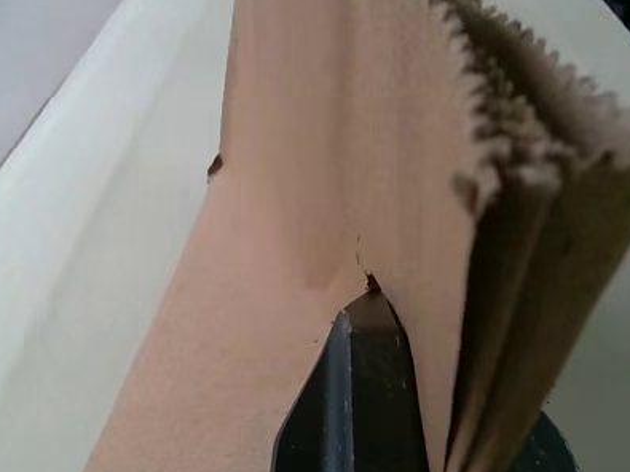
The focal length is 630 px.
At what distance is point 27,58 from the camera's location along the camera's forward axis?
411 mm

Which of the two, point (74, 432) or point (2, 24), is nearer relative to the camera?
point (74, 432)

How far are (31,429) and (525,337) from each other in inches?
7.01

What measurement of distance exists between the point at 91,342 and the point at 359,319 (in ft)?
0.561

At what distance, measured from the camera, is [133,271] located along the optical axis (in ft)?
0.832

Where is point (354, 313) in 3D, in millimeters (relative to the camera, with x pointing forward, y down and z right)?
(81, 10, 5)

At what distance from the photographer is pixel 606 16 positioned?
1.614ft

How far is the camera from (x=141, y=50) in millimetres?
423

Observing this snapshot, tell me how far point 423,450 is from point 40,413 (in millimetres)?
171

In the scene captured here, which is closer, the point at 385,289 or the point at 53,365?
the point at 385,289

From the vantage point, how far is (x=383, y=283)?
91 mm

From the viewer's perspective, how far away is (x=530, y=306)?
62 mm

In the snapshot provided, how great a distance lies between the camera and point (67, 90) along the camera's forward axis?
1.242ft

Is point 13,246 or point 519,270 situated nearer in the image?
point 519,270

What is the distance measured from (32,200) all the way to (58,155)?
38mm

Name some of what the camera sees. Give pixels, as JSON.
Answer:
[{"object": "serrated paper", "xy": [472, 212]}]

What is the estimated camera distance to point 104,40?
43.6 centimetres

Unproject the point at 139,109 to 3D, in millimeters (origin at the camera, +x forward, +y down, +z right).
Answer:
(360, -70, -97)
